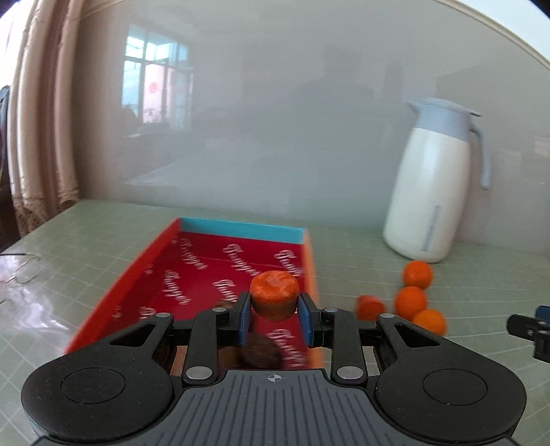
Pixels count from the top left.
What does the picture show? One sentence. A black gripper holds a round orange fruit over a red-lined box on a grey surface.
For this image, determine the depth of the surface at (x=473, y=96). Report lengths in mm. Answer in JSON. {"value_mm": 344}
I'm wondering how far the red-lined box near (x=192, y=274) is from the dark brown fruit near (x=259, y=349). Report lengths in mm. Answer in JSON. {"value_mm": 157}
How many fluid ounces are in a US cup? There are 8 US fluid ounces in one US cup.
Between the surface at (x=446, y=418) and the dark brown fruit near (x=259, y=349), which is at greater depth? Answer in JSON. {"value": "dark brown fruit near (x=259, y=349)"}
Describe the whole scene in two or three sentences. A black gripper holds an orange fruit above an open red box with a few dark round items inside. More orange-red fruits and a white jug sit to the right on a grey surface. Behind them are a pale wall, a reflective glass-like panel and a curtain on the left.
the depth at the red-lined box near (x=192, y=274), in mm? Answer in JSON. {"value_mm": 304}
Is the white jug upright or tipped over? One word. Upright
